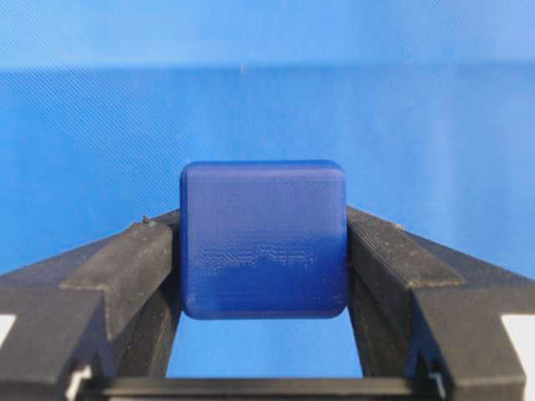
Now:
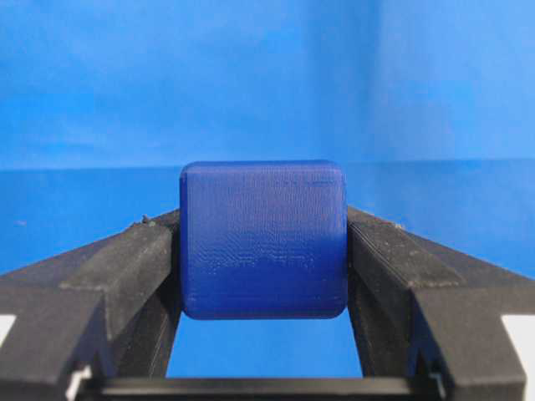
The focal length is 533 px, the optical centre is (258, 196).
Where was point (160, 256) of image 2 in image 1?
on the gripper
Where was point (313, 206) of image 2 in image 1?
moved
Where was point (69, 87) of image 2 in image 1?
out of view
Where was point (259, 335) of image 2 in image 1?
[258, 339]
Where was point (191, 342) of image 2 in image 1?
hidden
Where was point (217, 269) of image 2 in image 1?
moved
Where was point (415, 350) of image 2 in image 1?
on the gripper
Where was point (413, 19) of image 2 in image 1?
out of view
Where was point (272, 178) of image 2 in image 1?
moved
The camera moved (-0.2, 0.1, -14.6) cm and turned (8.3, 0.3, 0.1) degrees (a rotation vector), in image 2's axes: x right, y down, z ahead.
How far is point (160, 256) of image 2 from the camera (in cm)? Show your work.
In image 1: it moves with the camera, so can't triangulate
Estimated depth ≈ 12.9 cm
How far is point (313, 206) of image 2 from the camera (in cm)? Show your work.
In image 1: it moved, so can't triangulate
Estimated depth ≈ 13.5 cm
